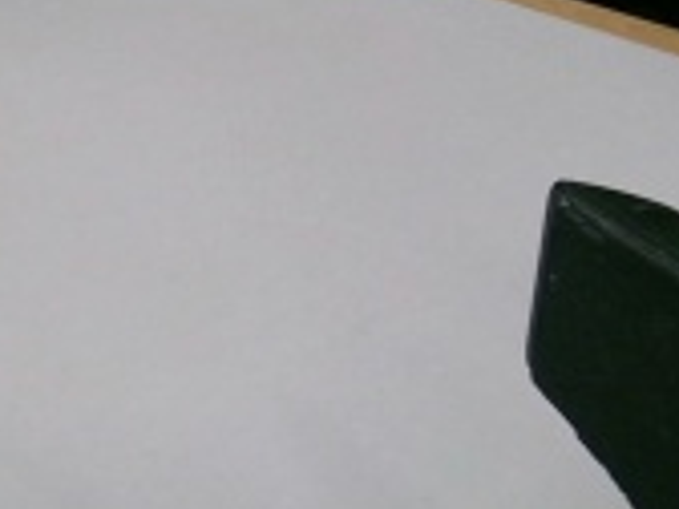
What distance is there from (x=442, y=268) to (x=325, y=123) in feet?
0.321

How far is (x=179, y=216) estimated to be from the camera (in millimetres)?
310

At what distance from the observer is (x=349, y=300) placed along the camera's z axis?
0.285 metres

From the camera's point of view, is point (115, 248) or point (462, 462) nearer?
point (462, 462)

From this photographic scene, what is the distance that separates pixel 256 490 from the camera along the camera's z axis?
8.86 inches

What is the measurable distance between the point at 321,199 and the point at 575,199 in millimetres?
231

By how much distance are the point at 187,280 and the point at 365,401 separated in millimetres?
70

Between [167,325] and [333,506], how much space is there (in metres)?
0.075

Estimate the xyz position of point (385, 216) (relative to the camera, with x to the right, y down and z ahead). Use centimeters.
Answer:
(1.5, -1.4, 32.3)

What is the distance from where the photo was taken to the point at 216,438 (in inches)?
9.27

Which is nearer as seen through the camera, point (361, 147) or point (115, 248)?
point (115, 248)

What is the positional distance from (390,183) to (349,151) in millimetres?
26

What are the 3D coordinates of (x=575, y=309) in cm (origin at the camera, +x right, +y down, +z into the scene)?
(2.3, 0.5, 9.8)

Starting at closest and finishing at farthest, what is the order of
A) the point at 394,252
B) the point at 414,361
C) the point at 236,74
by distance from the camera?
the point at 414,361 → the point at 394,252 → the point at 236,74

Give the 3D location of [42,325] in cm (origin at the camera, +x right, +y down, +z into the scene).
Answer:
(-9.0, 2.2, 25.9)

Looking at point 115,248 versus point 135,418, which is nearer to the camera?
point 135,418

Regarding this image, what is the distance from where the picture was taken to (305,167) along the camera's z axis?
0.341 meters

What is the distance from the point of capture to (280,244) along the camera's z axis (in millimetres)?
302

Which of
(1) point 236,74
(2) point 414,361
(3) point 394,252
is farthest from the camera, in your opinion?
(1) point 236,74

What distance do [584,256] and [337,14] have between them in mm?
384

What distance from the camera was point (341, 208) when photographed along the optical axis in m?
0.323

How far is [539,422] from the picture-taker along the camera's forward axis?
25.6 cm

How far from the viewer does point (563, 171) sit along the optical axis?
1.170ft
